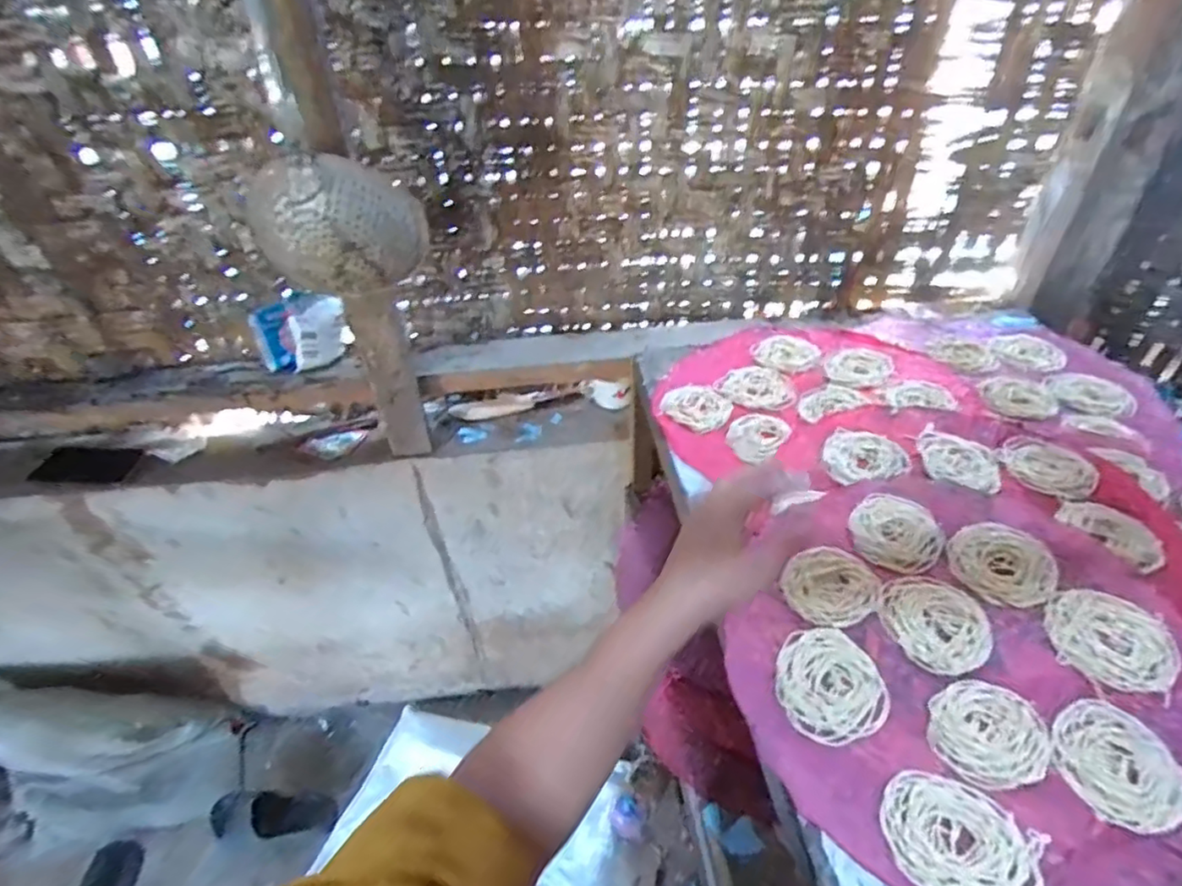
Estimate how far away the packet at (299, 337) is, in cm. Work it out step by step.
Opposite edges: (249, 326), (346, 326)
True span ≈ 14.4 cm
Span in the image = 346 − 249 = 97 px
Focal length ≈ 620 px
Depth = focal length × true span / span in the image = 620 × 14.4 / 97 = 92.0 cm
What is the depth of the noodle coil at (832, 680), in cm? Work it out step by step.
Opposite edges: (832, 628), (832, 746)
True span ≈ 8.7 cm
Span in the image = 746 − 628 = 118 px
Depth = focal length × true span / span in the image = 620 × 8.7 / 118 = 45.7 cm
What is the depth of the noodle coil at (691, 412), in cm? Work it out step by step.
Opposite edges: (658, 407), (733, 407)
True span ≈ 8.5 cm
Span in the image = 733 − 658 = 75 px
Depth = focal length × true span / span in the image = 620 × 8.5 / 75 = 70.3 cm
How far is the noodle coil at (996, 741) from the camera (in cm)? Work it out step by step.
Opposite edges: (926, 736), (1049, 736)
True span ≈ 8.3 cm
Span in the image = 1049 − 926 = 123 px
Depth = focal length × true span / span in the image = 620 × 8.3 / 123 = 41.8 cm
